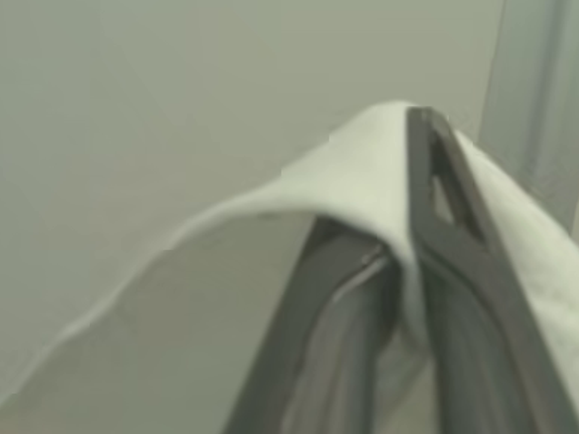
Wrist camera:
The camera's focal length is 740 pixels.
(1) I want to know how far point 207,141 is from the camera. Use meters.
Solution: 0.374 meters
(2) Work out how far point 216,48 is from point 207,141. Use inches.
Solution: 1.9 inches
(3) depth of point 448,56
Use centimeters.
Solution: 39.1 centimeters
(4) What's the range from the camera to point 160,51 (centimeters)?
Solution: 36.3 centimeters
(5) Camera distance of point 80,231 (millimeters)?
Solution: 369 millimeters
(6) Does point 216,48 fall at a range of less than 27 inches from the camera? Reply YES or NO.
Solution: YES
